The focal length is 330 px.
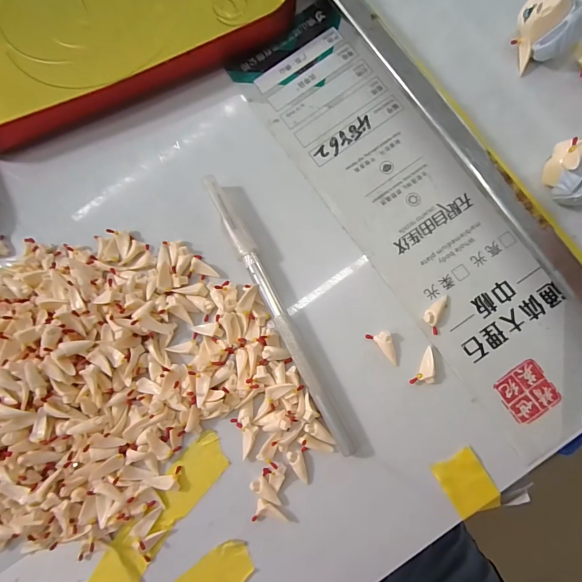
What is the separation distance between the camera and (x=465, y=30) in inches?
7.10

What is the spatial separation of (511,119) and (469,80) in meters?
0.029

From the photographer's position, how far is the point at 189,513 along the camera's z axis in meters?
0.147

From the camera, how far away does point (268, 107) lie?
0.187m

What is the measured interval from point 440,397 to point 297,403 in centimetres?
6.6

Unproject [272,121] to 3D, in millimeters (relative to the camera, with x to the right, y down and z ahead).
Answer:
(-9, -88, 185)

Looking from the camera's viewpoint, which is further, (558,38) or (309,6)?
(309,6)

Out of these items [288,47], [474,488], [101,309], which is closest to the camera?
[474,488]

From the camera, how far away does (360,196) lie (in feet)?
0.566

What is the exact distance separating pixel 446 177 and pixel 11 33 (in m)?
0.259

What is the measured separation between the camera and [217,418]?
6.09 inches

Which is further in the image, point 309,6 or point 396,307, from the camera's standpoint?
point 309,6

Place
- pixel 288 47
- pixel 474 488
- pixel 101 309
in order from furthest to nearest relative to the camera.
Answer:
pixel 288 47
pixel 101 309
pixel 474 488

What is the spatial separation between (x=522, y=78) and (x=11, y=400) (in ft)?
0.939

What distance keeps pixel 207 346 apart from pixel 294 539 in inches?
3.78

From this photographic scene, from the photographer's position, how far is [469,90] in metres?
0.176

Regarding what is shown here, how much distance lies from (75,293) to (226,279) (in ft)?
0.230

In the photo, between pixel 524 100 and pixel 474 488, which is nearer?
pixel 474 488

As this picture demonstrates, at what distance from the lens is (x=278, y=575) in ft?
0.456

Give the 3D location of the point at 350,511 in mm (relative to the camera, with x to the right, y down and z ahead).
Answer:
(27, 101, 143)

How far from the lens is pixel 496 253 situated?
0.525 ft

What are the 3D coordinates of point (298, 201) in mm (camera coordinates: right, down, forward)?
(5, -45, 176)

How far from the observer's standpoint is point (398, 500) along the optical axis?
141 millimetres
